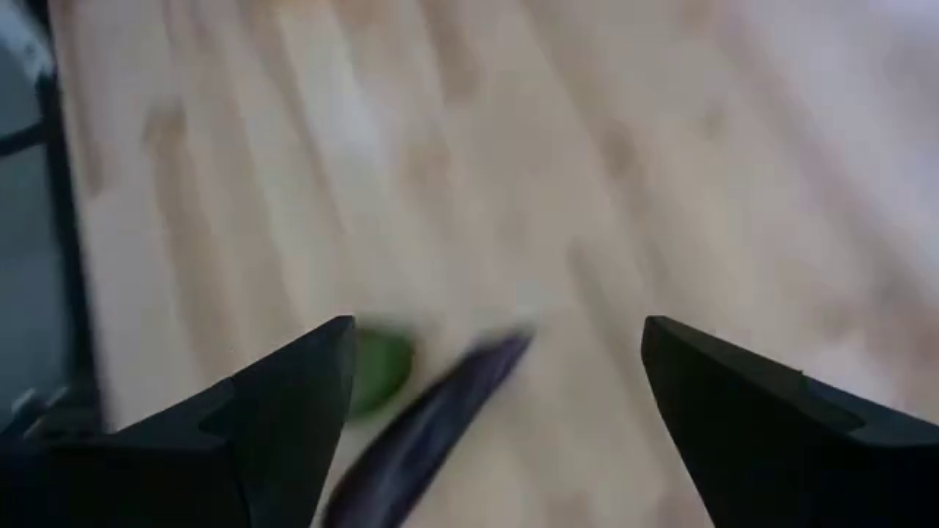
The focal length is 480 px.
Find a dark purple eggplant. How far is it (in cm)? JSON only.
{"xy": [386, 481], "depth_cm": 25.0}
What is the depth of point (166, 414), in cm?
6.4
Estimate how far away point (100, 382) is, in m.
0.319
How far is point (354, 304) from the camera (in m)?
0.313
